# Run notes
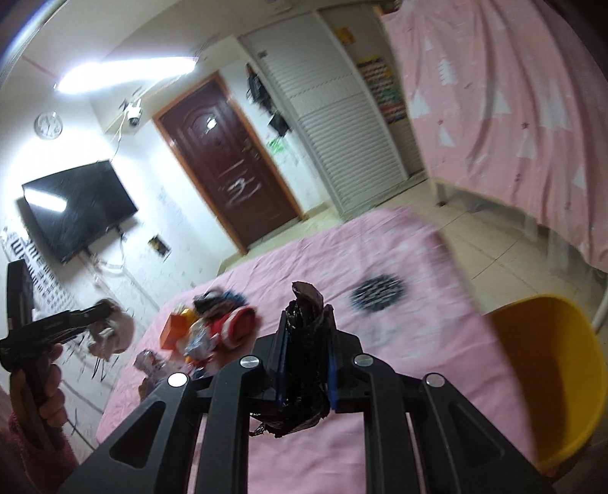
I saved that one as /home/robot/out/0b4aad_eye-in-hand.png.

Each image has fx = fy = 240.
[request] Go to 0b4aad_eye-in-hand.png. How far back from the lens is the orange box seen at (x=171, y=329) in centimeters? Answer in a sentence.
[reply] The range from the camera to the orange box seen at (x=171, y=329) is 26.5 cm.
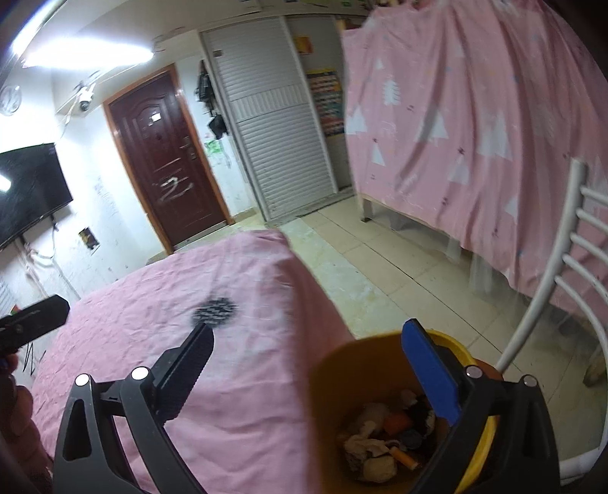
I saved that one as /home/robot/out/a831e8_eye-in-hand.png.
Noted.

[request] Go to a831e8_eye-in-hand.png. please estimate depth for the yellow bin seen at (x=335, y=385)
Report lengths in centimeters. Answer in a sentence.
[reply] The estimated depth of the yellow bin seen at (x=335, y=385) from the camera is 29.2 cm.
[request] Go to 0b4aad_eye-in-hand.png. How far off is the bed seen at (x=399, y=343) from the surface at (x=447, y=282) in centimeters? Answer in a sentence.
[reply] The vector from the surface at (x=447, y=282) to the bed seen at (x=399, y=343) has a length of 7.2 cm.
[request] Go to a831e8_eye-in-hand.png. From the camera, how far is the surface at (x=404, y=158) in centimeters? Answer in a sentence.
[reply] The photo places the surface at (x=404, y=158) at a depth of 116.1 cm.
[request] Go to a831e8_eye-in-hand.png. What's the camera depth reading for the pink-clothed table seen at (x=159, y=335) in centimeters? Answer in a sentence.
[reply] The pink-clothed table seen at (x=159, y=335) lies at roughly 21.4 cm from the camera.
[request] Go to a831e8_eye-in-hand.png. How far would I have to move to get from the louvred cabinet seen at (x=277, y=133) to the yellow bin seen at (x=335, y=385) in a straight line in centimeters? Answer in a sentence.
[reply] In the real scene, the louvred cabinet seen at (x=277, y=133) and the yellow bin seen at (x=335, y=385) are separated by 197.2 cm, point to point.
